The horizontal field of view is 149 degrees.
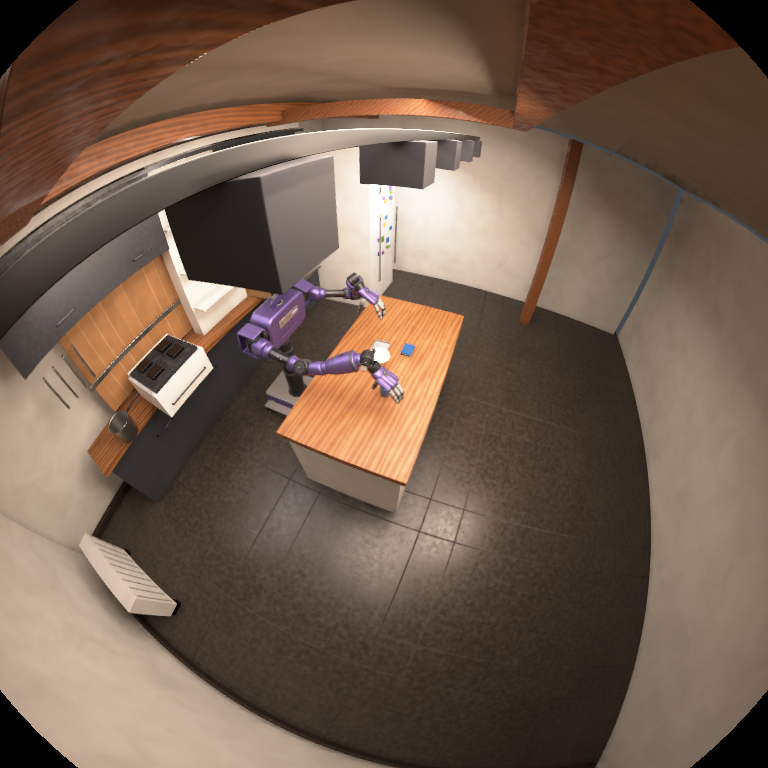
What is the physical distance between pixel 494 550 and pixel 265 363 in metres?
3.437

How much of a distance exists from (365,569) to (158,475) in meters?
2.274

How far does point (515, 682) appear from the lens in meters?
1.384

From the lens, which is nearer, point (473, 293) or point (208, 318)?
point (208, 318)

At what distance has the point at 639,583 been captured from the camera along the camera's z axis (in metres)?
1.755

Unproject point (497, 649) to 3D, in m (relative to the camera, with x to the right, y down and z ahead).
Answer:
(0.945, 2.211, 1.629)

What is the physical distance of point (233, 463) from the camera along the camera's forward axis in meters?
2.760

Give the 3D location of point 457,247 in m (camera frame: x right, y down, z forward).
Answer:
(1.254, -2.329, 4.581)

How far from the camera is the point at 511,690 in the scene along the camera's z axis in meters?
1.336

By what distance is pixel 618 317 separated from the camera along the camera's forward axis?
409.0cm

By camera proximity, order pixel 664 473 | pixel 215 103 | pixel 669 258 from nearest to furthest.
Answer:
pixel 215 103 → pixel 664 473 → pixel 669 258

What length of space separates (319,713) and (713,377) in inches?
192.01

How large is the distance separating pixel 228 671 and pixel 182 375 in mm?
2614

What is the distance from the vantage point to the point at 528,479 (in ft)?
8.809

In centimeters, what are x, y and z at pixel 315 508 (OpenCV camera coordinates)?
(-63.0, 114.5, 251.1)

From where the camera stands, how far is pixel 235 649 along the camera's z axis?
1.558 metres

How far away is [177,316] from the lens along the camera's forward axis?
8.153 feet

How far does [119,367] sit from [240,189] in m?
2.830

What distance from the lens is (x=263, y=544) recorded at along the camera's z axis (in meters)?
2.247

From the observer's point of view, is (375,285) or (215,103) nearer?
(215,103)

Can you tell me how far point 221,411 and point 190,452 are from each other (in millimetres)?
634

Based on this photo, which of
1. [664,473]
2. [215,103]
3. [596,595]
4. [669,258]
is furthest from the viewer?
[669,258]

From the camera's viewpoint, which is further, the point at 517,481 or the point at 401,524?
the point at 517,481
